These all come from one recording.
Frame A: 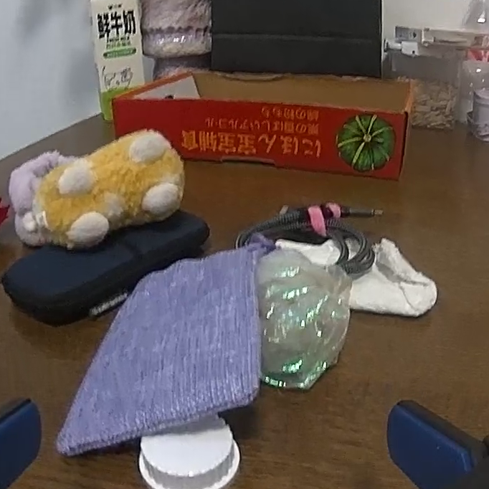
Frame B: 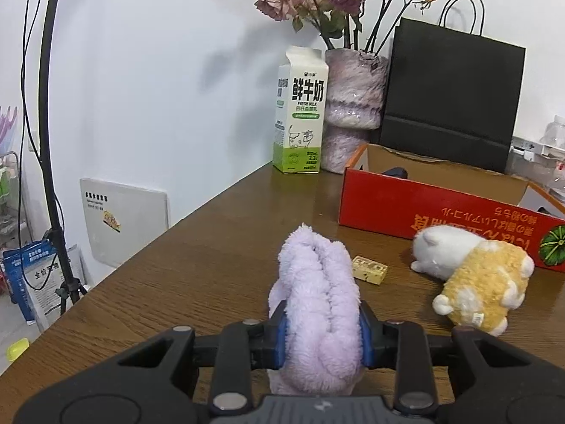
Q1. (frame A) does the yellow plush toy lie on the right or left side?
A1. left

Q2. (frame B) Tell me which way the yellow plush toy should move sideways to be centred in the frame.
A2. left

